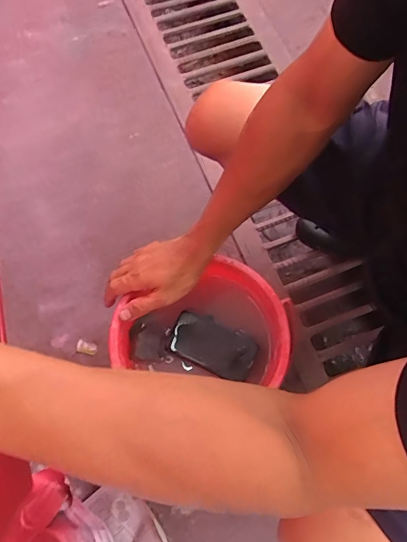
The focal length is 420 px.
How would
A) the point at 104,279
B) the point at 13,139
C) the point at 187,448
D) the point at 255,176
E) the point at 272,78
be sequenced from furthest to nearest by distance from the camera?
the point at 13,139 > the point at 104,279 > the point at 272,78 > the point at 255,176 > the point at 187,448

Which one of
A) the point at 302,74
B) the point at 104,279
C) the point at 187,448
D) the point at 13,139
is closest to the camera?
the point at 187,448

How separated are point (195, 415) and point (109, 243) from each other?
691mm

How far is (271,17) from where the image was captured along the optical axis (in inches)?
42.31

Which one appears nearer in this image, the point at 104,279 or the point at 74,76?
the point at 104,279

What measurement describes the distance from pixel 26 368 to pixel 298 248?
817 millimetres

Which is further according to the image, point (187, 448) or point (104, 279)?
point (104, 279)

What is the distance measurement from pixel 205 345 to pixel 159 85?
686 mm

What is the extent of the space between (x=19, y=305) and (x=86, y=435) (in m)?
0.696

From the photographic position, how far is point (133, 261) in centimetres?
59.5

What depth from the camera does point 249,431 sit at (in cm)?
23.8

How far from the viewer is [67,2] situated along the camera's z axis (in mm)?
1094

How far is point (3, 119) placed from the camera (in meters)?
0.985

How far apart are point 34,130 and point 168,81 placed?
0.336m

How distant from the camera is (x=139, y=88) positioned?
1003 millimetres

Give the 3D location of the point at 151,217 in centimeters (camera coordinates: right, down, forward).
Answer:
(-11.1, -11.5, 89.8)

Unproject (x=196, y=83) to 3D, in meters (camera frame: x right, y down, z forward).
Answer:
(-0.017, -0.448, 1.004)

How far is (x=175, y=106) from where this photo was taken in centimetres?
98.0

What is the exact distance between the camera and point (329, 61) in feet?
1.226

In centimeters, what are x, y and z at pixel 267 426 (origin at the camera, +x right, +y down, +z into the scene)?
(3.7, 9.1, 24.6)

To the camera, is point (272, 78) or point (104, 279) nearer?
point (272, 78)

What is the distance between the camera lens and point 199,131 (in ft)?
1.977

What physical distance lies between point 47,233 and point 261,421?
2.457 feet
